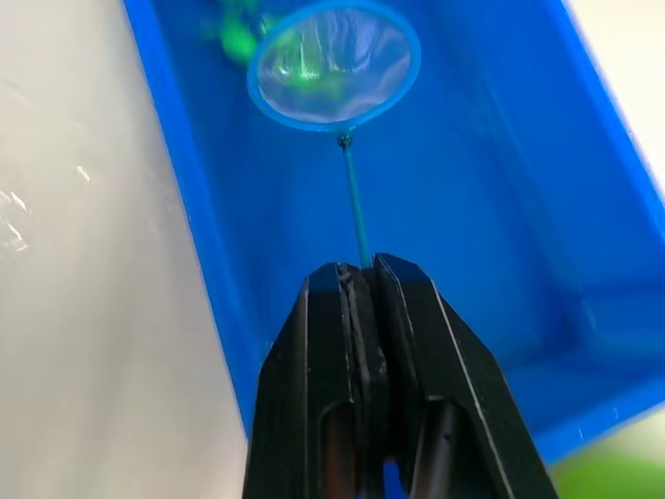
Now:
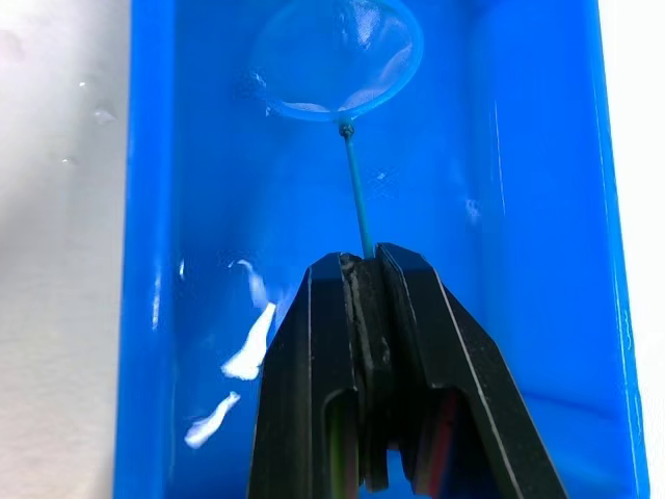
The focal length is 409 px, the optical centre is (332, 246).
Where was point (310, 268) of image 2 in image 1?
on the gripper
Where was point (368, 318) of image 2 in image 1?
on the gripper
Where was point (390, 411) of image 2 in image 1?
on the gripper
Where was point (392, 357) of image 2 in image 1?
on the gripper
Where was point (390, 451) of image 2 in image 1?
on the gripper
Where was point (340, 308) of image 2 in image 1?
on the gripper
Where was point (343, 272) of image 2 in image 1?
on the gripper
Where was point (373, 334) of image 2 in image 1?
on the gripper
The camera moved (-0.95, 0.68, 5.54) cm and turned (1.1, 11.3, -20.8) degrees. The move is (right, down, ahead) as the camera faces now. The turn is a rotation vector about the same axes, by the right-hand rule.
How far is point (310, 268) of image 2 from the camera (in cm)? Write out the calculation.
Same point in image 1: it moves with the camera, so can't triangulate
Depth by eye ≈ 7.7 cm
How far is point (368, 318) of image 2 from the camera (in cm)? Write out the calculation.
Same point in image 1: it moves with the camera, so can't triangulate
Depth by eye ≈ 6.9 cm
